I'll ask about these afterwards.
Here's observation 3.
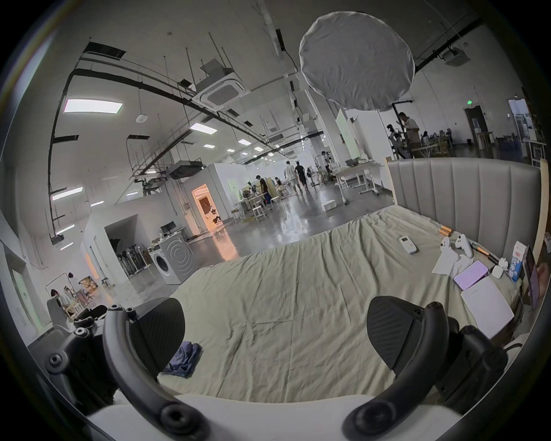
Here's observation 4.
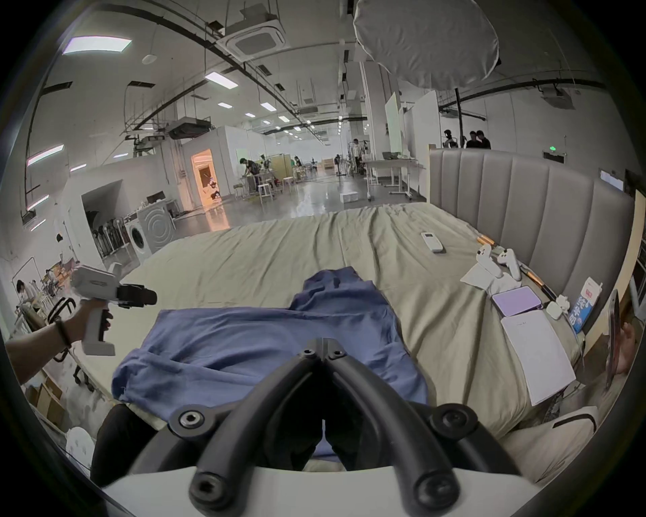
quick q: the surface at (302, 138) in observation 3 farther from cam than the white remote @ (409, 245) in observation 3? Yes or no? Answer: Yes
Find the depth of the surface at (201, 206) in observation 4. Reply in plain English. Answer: The range from the camera to the surface at (201, 206) in observation 4 is 6552 millimetres.
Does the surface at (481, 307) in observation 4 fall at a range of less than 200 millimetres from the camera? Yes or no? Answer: No
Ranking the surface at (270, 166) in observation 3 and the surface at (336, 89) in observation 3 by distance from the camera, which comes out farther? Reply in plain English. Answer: From the camera's viewpoint, the farther of the surface at (270, 166) in observation 3 and the surface at (336, 89) in observation 3 is the surface at (270, 166) in observation 3.
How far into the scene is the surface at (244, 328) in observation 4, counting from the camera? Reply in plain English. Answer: The depth of the surface at (244, 328) in observation 4 is 383 millimetres.
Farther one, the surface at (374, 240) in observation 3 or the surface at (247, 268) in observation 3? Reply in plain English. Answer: Out of the surface at (374, 240) in observation 3 and the surface at (247, 268) in observation 3, the one further from the camera is the surface at (247, 268) in observation 3.
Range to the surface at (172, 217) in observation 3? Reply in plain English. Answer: In camera coordinates, the surface at (172, 217) in observation 3 has a depth of 7508 millimetres.
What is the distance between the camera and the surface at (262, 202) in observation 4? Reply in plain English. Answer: The surface at (262, 202) in observation 4 lies at roughly 4819 millimetres from the camera.
